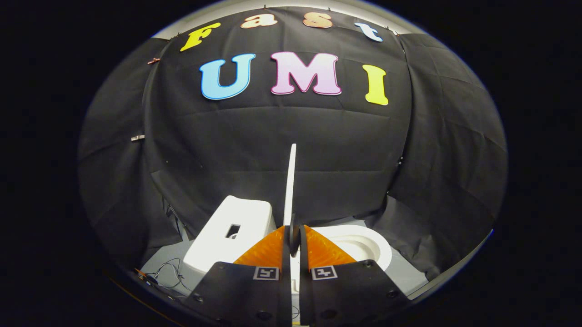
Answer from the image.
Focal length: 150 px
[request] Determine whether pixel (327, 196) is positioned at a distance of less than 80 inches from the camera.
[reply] yes
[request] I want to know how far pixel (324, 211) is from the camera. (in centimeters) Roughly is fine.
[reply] I'd say 106 centimeters.
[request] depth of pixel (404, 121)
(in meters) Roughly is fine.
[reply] Around 0.76 meters.
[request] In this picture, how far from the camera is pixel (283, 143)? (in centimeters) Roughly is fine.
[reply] It's roughly 81 centimeters from the lens.
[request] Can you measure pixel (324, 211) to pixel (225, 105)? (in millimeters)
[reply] About 1070 millimeters.
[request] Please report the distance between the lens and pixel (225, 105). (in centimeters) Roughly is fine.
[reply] Pixel (225, 105) sits about 68 centimeters away.
